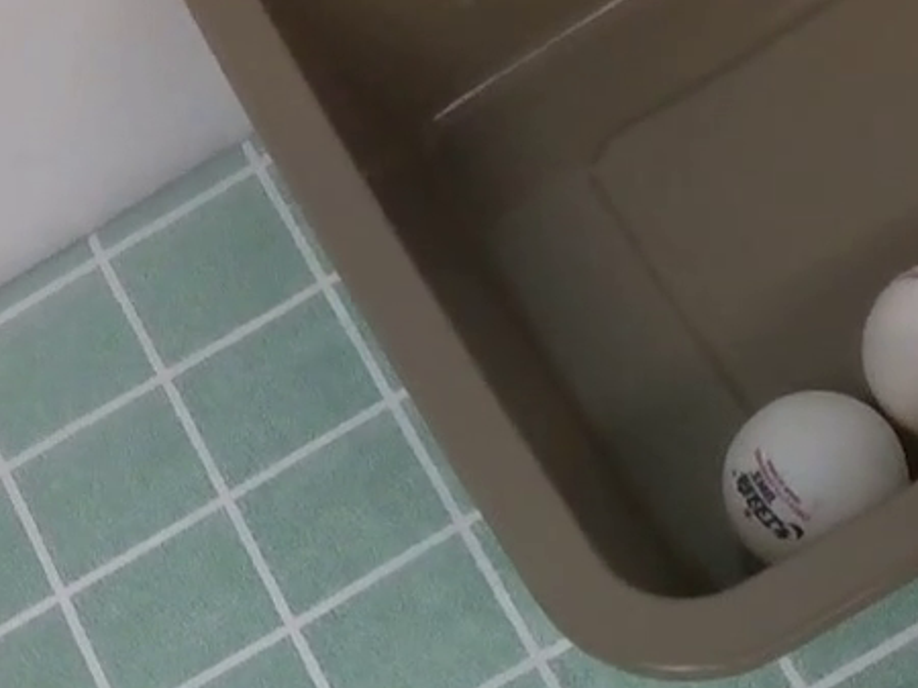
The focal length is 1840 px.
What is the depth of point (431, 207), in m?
0.452
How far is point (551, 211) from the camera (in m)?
0.462
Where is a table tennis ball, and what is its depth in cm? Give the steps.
Position in the image: (812, 454)
Endpoints: (727, 509), (882, 418)
Size in pixels = sqrt((882 - 727)^2 + (509 - 418)^2) = 180 px
True size: about 3.9 cm
Distance = focal length * true size / size in pixels = 1840 * 3.9 / 180 = 39.9 cm
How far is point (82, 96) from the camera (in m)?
0.456
